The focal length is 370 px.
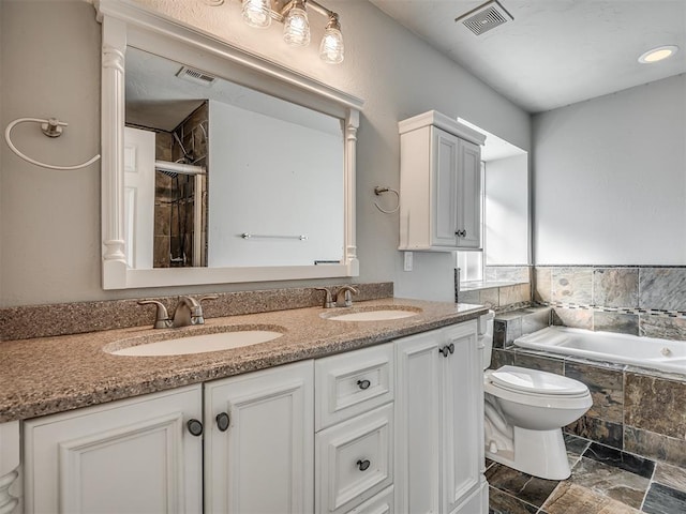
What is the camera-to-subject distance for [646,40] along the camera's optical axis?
7.66 ft

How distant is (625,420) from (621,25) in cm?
232

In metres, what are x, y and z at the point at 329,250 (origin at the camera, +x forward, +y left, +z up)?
(1.78, 0.06, 0.03)

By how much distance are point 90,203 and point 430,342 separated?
1202 mm

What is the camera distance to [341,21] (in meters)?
1.87

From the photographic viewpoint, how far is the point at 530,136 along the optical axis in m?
3.54

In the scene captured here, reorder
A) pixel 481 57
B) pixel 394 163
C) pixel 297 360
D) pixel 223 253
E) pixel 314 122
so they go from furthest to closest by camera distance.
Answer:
pixel 481 57 > pixel 394 163 > pixel 314 122 > pixel 223 253 > pixel 297 360

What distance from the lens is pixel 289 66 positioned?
63.6 inches

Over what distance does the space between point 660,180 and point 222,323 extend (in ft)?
11.2

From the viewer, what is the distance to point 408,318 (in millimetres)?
1354

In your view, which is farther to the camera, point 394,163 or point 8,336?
point 394,163

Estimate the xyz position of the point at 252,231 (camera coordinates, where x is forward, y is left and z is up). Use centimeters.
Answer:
(150, 37, 10)

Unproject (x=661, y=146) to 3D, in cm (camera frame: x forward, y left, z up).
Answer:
(286, -246, 86)

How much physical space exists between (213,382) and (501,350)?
2.41 metres

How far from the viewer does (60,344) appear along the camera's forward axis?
0.94 m

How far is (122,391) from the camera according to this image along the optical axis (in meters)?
0.67

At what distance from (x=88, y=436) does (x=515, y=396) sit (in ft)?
6.46

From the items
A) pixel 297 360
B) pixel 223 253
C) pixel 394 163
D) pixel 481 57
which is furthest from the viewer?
pixel 481 57

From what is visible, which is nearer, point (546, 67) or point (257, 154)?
point (257, 154)

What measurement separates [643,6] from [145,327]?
9.56 ft

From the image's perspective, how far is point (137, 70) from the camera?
1.22m

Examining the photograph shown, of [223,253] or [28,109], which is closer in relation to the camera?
[28,109]

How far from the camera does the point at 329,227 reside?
5.84ft
